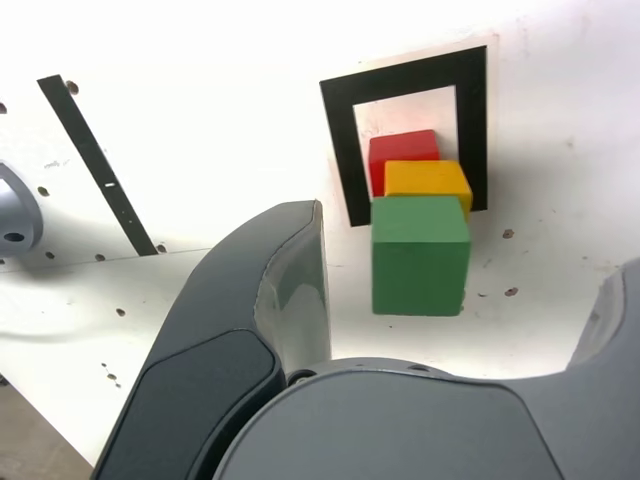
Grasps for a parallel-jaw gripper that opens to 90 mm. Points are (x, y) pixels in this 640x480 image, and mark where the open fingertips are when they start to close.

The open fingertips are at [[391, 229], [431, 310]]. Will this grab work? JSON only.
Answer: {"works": false, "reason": "finger_hits_object"}

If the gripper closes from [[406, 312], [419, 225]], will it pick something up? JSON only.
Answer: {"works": false, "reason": "finger_hits_object"}

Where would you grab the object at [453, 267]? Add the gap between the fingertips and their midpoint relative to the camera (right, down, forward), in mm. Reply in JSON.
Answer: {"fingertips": [[350, 239], [481, 235]], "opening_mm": 62, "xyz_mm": [47, -1, 189]}

